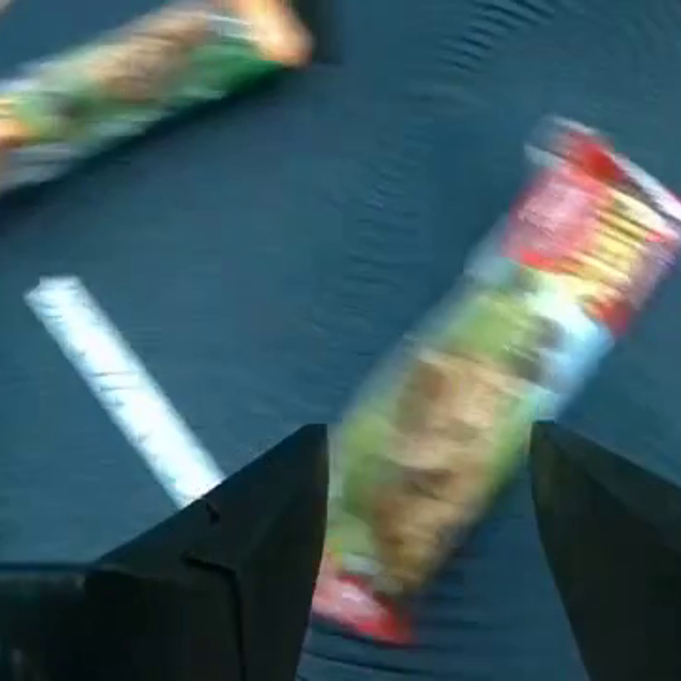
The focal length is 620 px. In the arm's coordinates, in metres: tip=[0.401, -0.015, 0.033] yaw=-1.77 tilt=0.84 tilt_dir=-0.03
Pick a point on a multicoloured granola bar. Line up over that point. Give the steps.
Multicoloured granola bar: pixel (504, 379)
Spot straight below the gripper: (445, 484)
Error right in the picture ≈ 0.015 m
Error up in the picture ≈ 0.021 m
Picture right, in the arm's axes = (cos(yaw), sin(yaw)) = (cos(-1.77), sin(-1.77)) = (-0.198, -0.980)
Picture up, in the arm's axes = (-sin(yaw), cos(yaw)) = (0.980, -0.198)
Move = error right * picture right + error up * picture up = 0.015 * (-0.198, -0.980) + 0.021 * (0.980, -0.198) = (0.018, -0.019) m
Target = tip + move = (0.401, -0.015) + (0.018, -0.019) = (0.419, -0.034) m
Length of the move = sqrt(0.018^2 + (-0.019)^2) = 0.026 m
Already lined up (within 0.02 m)? 0.026 >= 0.02, so no
